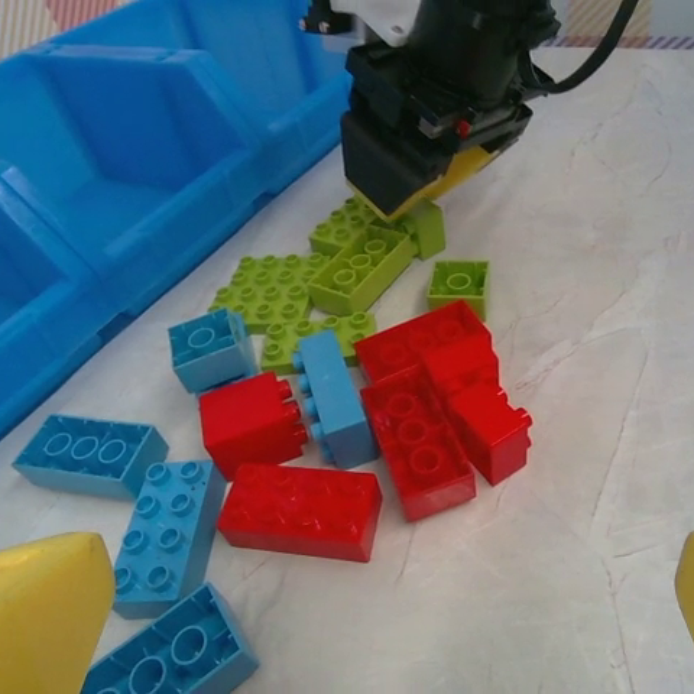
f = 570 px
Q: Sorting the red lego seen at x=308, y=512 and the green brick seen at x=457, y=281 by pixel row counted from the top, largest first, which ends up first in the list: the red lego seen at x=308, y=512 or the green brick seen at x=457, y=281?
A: the red lego
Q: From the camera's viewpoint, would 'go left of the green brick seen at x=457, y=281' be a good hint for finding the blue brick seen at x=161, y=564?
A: yes
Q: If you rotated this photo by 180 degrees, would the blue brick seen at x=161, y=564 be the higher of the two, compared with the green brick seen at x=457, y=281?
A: yes
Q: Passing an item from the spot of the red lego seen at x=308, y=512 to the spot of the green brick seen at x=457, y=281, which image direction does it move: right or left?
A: right
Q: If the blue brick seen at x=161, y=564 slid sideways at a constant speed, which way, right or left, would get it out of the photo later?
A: right
